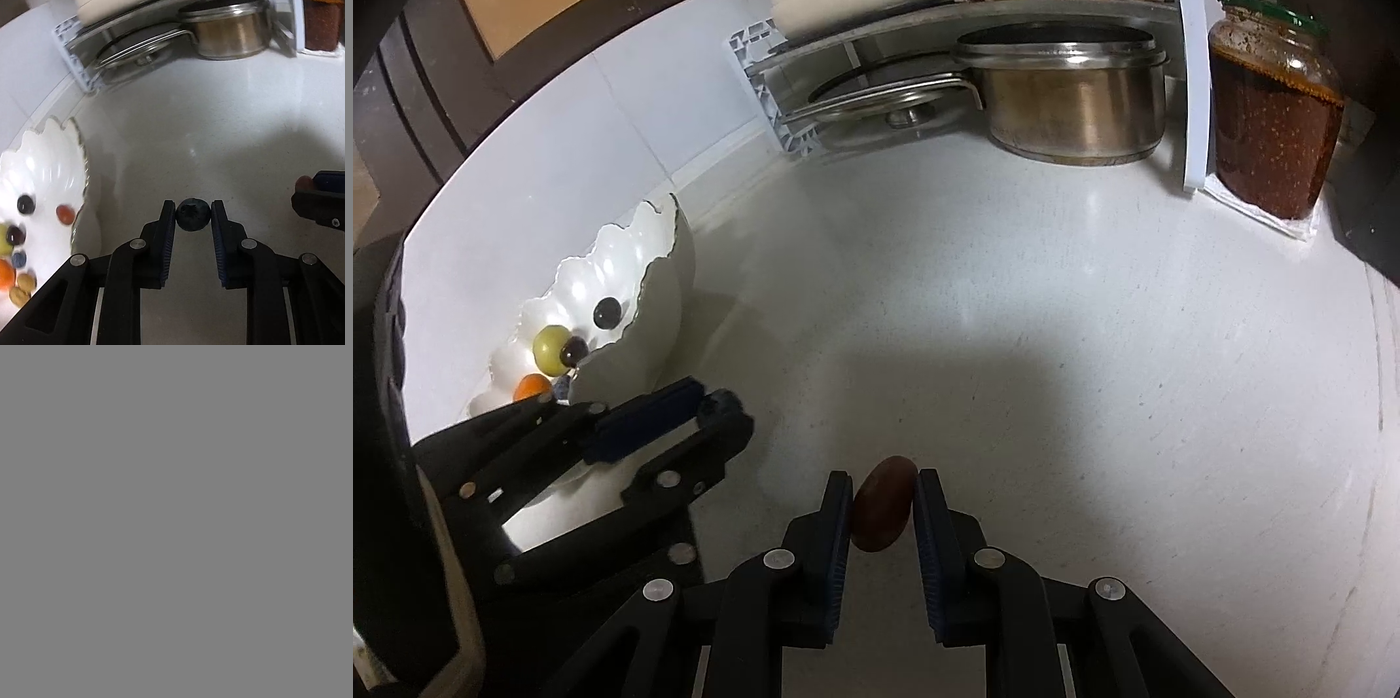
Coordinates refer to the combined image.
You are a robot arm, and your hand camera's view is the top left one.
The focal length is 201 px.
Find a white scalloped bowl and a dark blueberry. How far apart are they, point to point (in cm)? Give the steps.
White scalloped bowl: pixel (42, 161), depth ~ 21.7 cm
Dark blueberry: pixel (193, 214), depth ~ 11.6 cm
Offset across the image ~ 20.7 cm
Depth offset = 21.7 - 11.6 = 10.1 cm
Distance = sqrt(offset across the image**2 + depth offset**2) = sqrt(20.7**2 + 10.1**2) = 23.0 cm
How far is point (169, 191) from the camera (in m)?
0.179
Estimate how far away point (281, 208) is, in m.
0.141
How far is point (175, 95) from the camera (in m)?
0.278
